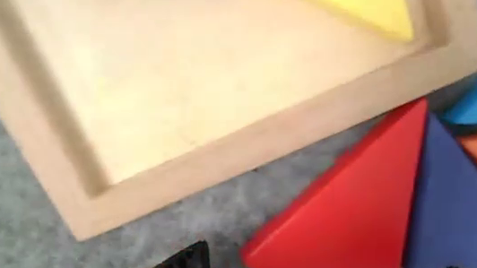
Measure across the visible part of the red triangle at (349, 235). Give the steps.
True size ~ 4.2 cm
Endpoints: (269, 222), (404, 244)
Size in pixels = sqrt((404 - 269)**2 + (244 - 222)**2) = 137 px
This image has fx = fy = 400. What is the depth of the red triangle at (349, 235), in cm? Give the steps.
Depth = focal length * true size / size in pixels = 400 * 4.2 / 137 = 12.3 cm
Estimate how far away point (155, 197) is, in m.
0.112
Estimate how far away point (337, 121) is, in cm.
11.4
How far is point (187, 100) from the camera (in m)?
0.112
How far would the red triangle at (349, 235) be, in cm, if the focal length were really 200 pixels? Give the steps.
Depth = focal length * true size / size in pixels = 200 * 4.2 / 137 = 6.1 cm
